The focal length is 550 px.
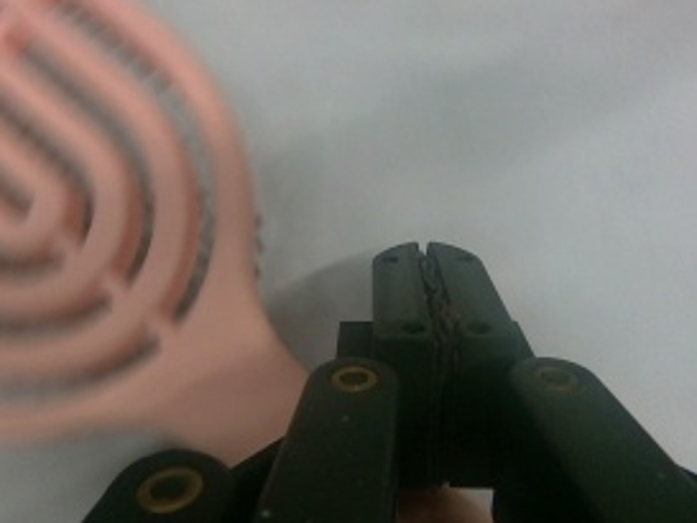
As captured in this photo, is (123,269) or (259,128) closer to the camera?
(123,269)

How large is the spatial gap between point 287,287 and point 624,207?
0.254 ft

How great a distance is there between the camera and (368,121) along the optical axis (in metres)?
0.129

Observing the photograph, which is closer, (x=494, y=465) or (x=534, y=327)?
(x=494, y=465)

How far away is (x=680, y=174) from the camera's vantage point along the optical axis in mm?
126

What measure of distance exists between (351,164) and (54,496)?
3.51 inches

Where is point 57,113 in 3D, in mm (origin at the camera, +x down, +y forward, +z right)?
(-29, 110, -57)

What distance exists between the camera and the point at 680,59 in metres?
0.136

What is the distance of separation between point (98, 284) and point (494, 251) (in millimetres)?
79

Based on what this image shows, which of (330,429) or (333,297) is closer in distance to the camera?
(330,429)

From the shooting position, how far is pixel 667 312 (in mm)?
116

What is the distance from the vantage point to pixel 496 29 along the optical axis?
0.451 ft

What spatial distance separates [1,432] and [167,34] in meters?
0.088

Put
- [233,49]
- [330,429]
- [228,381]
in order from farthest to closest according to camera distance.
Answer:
1. [233,49]
2. [228,381]
3. [330,429]

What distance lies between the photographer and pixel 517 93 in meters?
0.132

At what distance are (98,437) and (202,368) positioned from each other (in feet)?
0.067

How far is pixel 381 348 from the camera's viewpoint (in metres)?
0.078

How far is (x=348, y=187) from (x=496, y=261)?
0.036 meters

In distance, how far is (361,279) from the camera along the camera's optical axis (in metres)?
0.117

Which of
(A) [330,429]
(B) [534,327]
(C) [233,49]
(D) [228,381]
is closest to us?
(A) [330,429]

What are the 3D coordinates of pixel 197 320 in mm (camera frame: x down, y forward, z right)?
(10, 96, -26)

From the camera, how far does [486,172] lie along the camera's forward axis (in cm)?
12.5

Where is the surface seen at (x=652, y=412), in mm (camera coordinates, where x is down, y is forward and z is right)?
(31, 110, 62)
